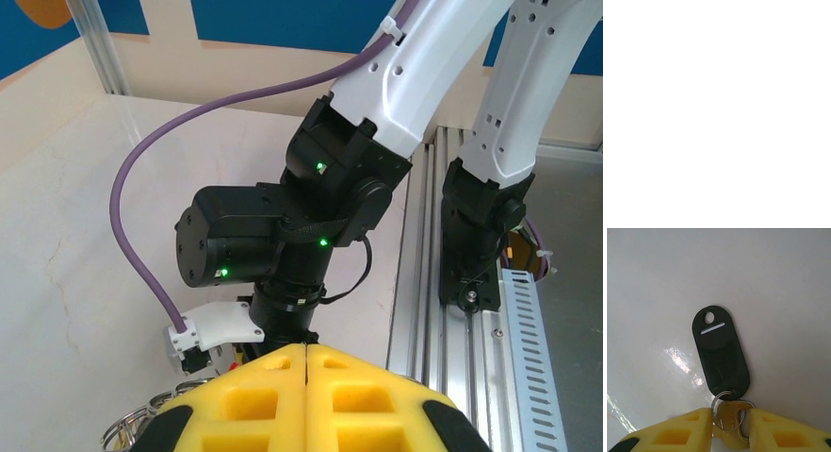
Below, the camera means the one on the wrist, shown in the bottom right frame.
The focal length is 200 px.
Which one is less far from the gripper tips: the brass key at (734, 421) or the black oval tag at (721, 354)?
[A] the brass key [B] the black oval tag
A
